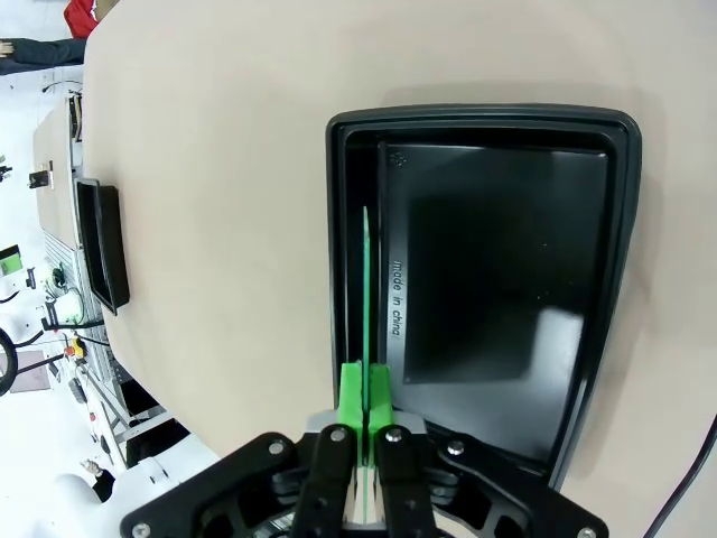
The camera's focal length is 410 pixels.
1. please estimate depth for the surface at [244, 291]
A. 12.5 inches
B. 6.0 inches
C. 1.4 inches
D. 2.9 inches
A
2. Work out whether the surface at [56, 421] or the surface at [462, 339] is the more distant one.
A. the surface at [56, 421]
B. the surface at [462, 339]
A
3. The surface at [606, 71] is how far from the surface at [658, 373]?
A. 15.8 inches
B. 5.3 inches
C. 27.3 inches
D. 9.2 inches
B
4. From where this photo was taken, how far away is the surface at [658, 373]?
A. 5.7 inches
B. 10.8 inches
A
